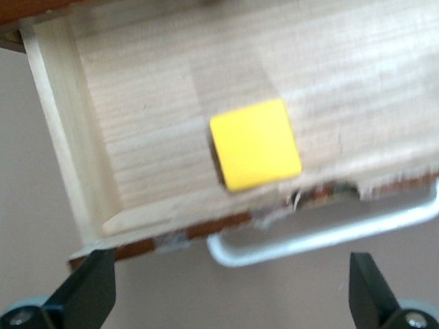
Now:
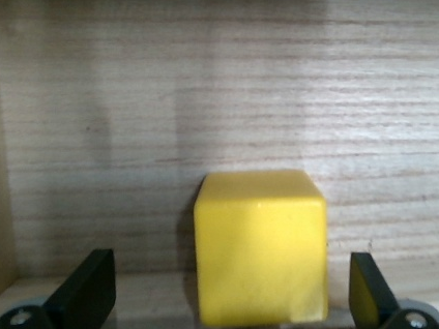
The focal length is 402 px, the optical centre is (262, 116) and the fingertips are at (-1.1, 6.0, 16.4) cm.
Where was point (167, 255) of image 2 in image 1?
[209, 174]
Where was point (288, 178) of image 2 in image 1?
[269, 104]
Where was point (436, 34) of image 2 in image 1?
out of view
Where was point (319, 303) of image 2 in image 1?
[295, 165]
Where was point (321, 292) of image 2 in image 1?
[295, 158]
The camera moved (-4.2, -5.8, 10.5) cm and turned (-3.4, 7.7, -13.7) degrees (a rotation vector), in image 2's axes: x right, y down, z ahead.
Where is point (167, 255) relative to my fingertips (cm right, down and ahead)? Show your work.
Same point in image 1: (209, 174)
Lens distortion: small
Without the rotation = (209, 174) rotated by (3.4, -7.7, 13.7) degrees = (144, 130)
Parallax in y = 130 - 255 = -125 px
Pixels from centre = 130 - 116 = 14 px
Depth = (focal length * move down - pixels from centre * move ahead) / parallax = (402 * (-5.8) - 14 * 10.5) / (-125) = (-2331.6 - 147) / (-125) = -2478.6 / (-125) = 19.8 cm
Right of the camera = (x - centre x) * depth / focal length = (167 - 262) * 19.8 / 402 = -4.7 cm
Down from the camera = (y - centre y) * depth / focal length = (255 - 116) * 19.8 / 402 = 6.8 cm
Offset = (right, down, depth) - fingertips = (-4.7, 6.8, 19.8) - (-1.1, 6.0, 16.4) = (-3.6, 0.8, 3.4) cm
Between the fingers? no
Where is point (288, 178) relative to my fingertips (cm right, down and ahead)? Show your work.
Same point in image 1: (269, 104)
Lens distortion: small
Without the rotation = (269, 104) rotated by (3.4, -7.7, 13.7) degrees = (221, 76)
Parallax in y = 76 - 178 = -102 px
Pixels from centre = 76 - 116 = -40 px
Depth = (focal length * move down - pixels from centre * move ahead) / parallax = (402 * (-5.8) - (-40) * 10.5) / (-102) = (-2331.6 - (-420)) / (-102) = -1911.6 / (-102) = 18.7 cm
Right of the camera = (x - centre x) * depth / focal length = (288 - 262) * 18.7 / 402 = 1.2 cm
Down from the camera = (y - centre y) * depth / focal length = (178 - 116) * 18.7 / 402 = 2.9 cm
Offset = (right, down, depth) - fingertips = (1.2, 2.9, 18.7) - (-1.1, 6.0, 16.4) = (2.3, -3.1, 2.3) cm
Between the fingers? no
